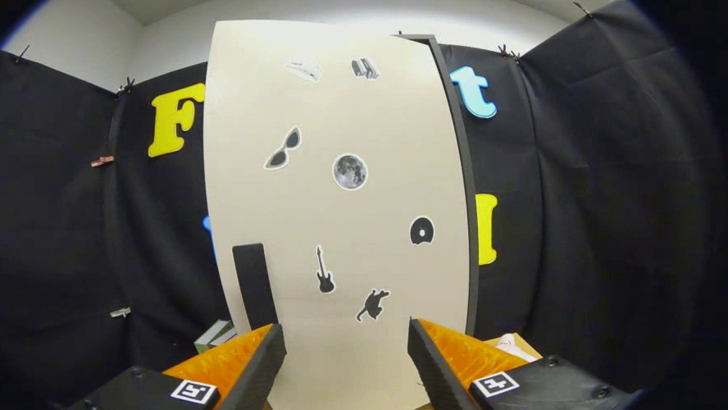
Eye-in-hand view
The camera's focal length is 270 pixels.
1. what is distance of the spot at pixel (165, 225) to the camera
79.0 cm.
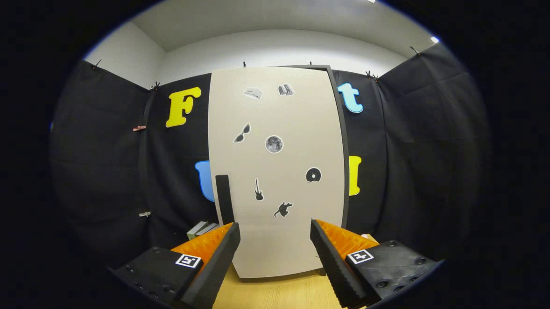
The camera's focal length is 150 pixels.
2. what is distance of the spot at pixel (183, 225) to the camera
82.5 cm.
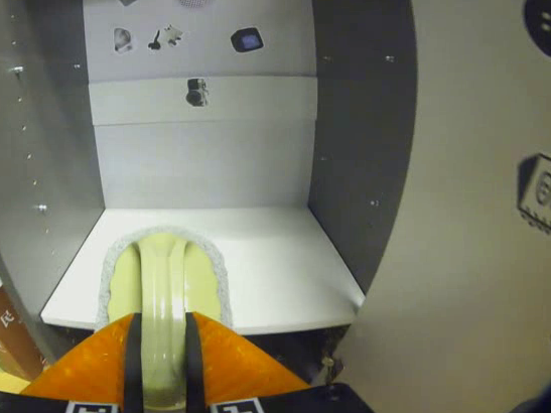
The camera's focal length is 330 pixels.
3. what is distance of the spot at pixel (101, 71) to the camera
40.6 cm.
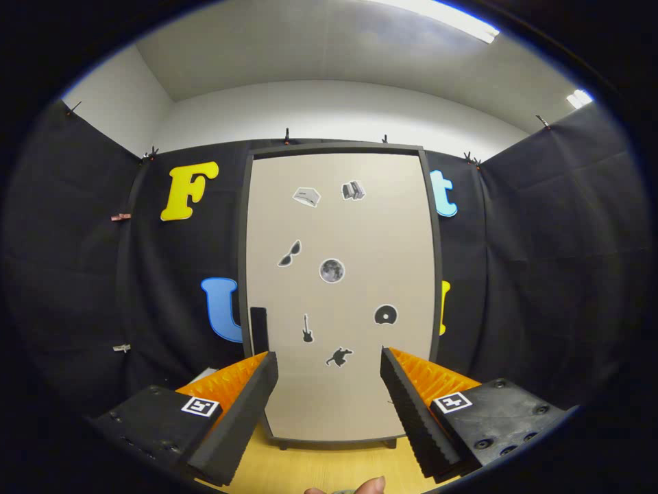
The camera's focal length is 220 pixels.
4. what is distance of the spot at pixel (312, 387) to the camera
36.5 cm.
